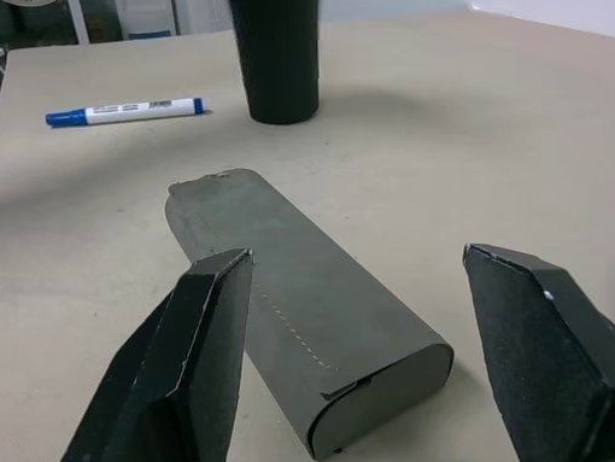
the blue cap at (66,118) depth - 0.393 metres.
point-to-point distance the blue cap at (66,118)–the surface at (229,398) - 0.385 metres.
further back: the surface at (82,285) or the surface at (204,145) - The surface at (204,145).
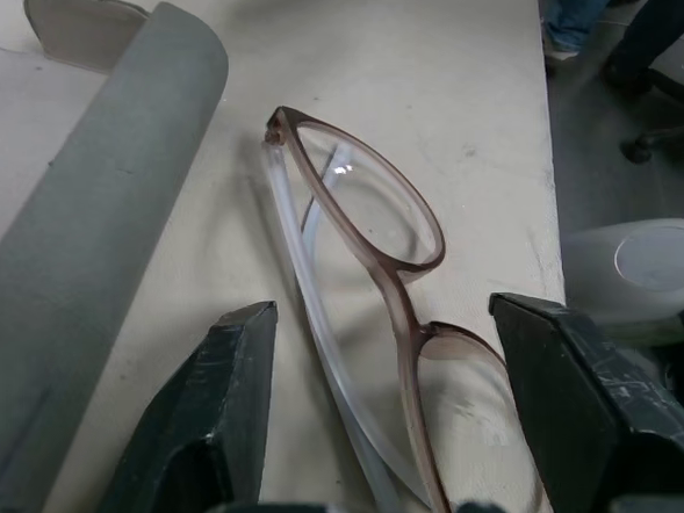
the surface at (403,463) depth - 0.100 metres.
point-to-point distance the surface at (342,196)–the surface at (426,200) - 0.029 metres.
further back: the surface at (337,340) or the surface at (307,16) - The surface at (307,16).
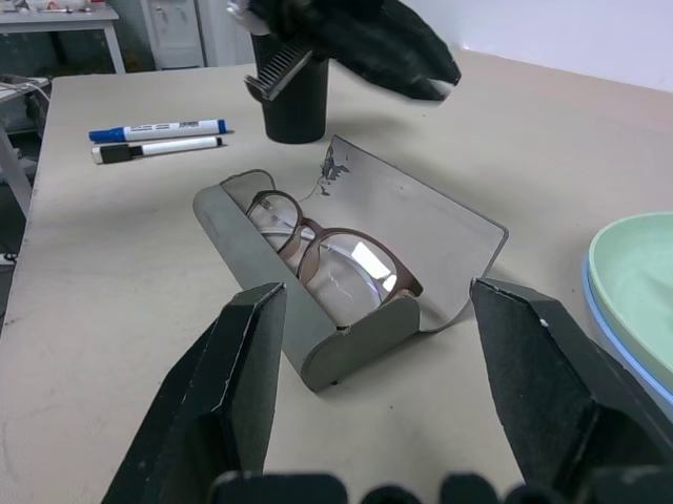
the surface at (378,286) depth - 0.197 metres.
point-to-point distance the surface at (484,338)–the surface at (664,306) - 0.167 metres.
further back: the surface at (404,362) or the surface at (631,230) - The surface at (631,230).
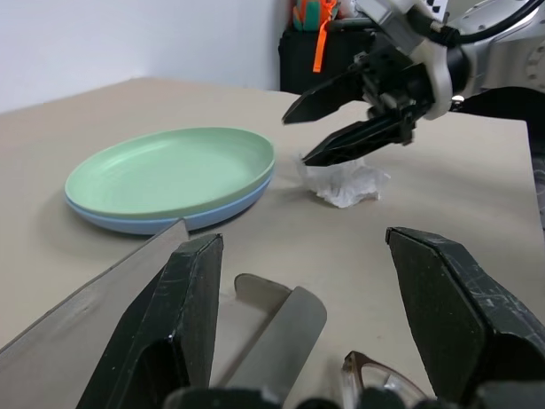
the crumpled white paper scrap at (346,181) depth - 0.324 metres.
point-to-point distance the surface at (350,213)–the crumpled white paper scrap at (346,181) - 0.037 metres.
further back: the surface at (463,317) or the surface at (122,187) - The surface at (122,187).
